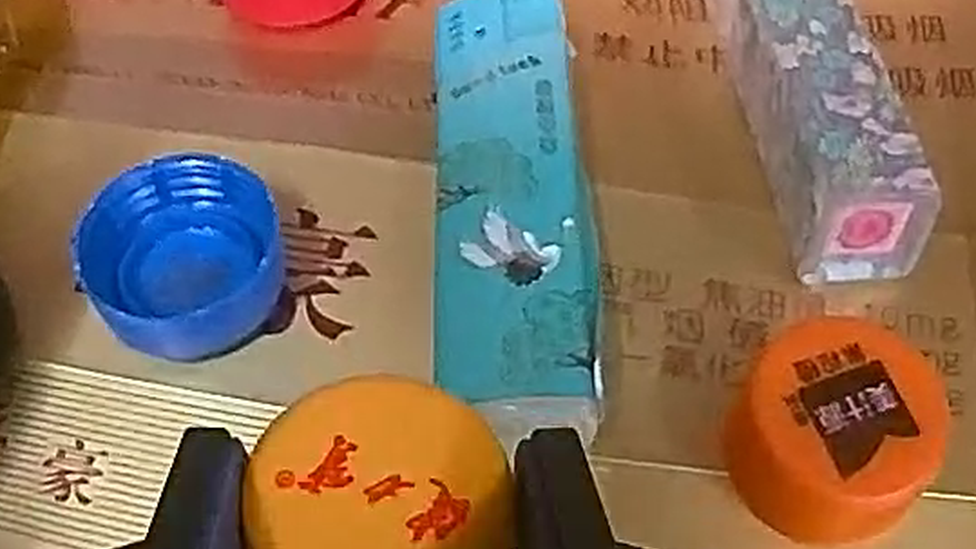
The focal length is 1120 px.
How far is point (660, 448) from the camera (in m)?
0.146
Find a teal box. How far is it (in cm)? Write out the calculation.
Pixel: (511, 192)
Edges: (435, 212), (593, 212)
Apparent span = 593 - 435 = 158 px
True span: about 2.3 cm
Distance from the camera = focal length * true span / apparent span = 1120 * 2.3 / 158 = 16.3 cm
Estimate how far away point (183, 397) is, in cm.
15.7
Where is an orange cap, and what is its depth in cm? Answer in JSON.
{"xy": [828, 428], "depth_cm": 13.1}
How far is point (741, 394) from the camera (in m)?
0.141
